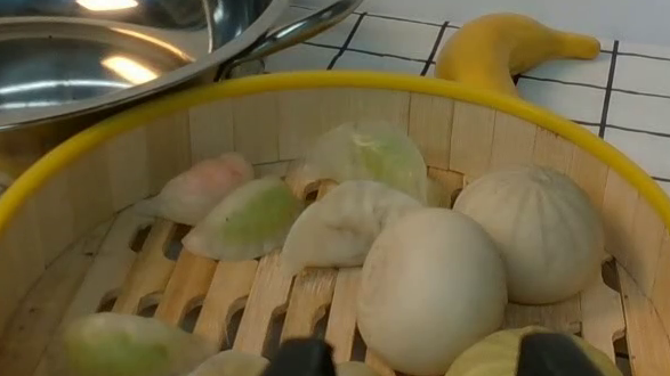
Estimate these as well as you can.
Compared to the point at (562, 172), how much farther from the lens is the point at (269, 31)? 7.3 cm.
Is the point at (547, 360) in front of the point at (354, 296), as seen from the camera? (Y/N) Y.
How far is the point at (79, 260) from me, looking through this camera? 37.6 cm.
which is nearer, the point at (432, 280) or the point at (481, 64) The point at (432, 280).
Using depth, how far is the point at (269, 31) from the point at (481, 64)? 10.9 cm.
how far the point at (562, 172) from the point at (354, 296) 8.3 cm.
